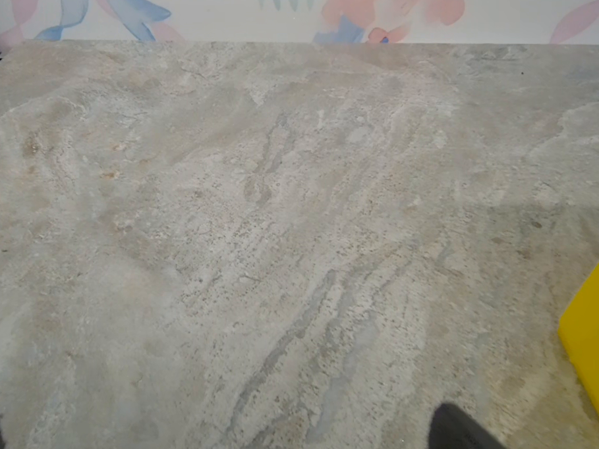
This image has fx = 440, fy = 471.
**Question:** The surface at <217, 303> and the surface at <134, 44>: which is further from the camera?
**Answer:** The surface at <134, 44>.

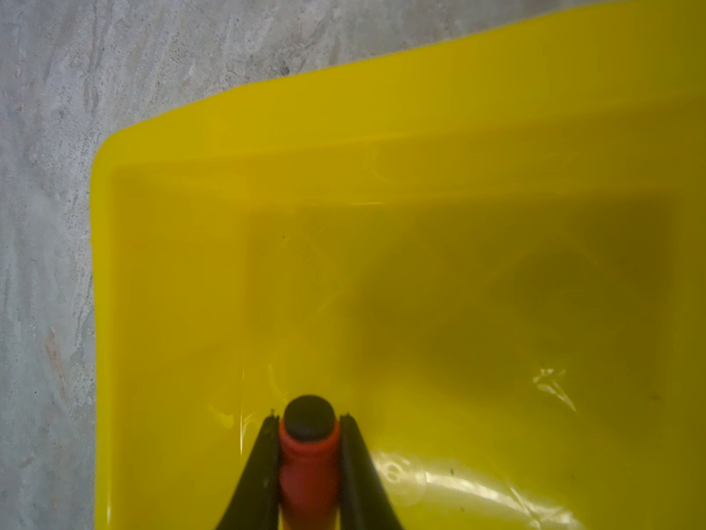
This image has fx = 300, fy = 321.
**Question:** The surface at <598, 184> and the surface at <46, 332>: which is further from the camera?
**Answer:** The surface at <46, 332>.

